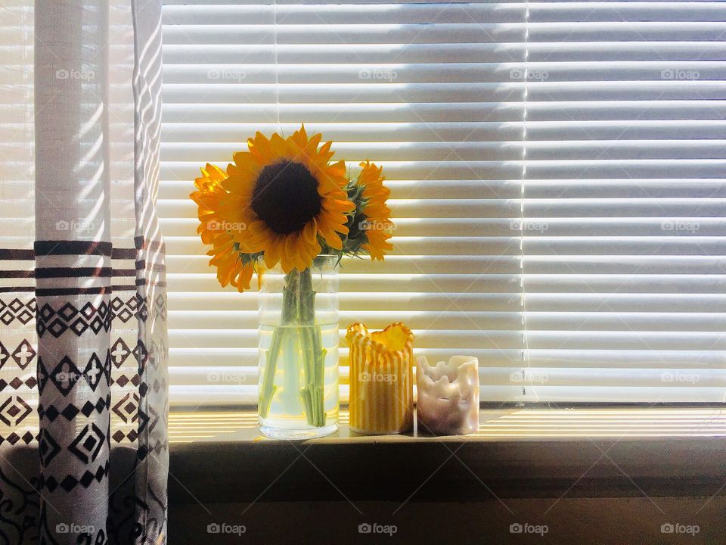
How long is the yellow striped candle at (381, 379) at its longest point?
I make the yellow striped candle at (381, 379) about 11.8 cm.
How far does the glass vase at (299, 350) extend at its longest?
20.6 cm end to end.
4 cm of clearance, enough for the dark sunflower center at (286, 197)? Write 1 for yes and 0 for no.
0
Tell me how wide the glass vase at (299, 350) is.
Approximately 8.8 cm.
What's the actual width across the yellow striped candle at (381, 379)?
Just about 7.2 cm.
Give your best guess for how wide the sunflower at (286, 198) is.
I'd put it at 14.6 cm.
the white candle at (448, 396) how wide
I'd say 6.9 cm.
